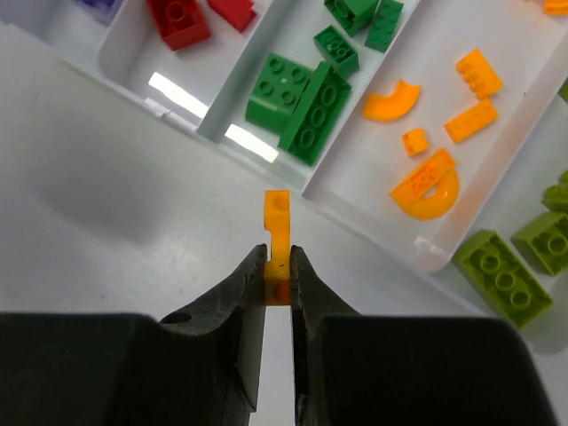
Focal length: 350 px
Given the red lego @ (180, 21), is the dark green lego @ (484, 257) left or right of it in the image? Return JSON.
Answer: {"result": "right"}
in the frame, does the red lego @ (180, 21) sit left or right of the yellow lego @ (482, 114)? Return JSON.
Answer: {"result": "left"}
Toward the red lego @ (180, 21) in the image: is the yellow lego @ (482, 114) moved up or down? Return JSON.
Answer: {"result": "up"}
Judging by the image, which way, down or up, should the yellow lego @ (482, 114) go to reach the dark green lego @ (484, 257)? Return JSON.
Answer: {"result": "down"}
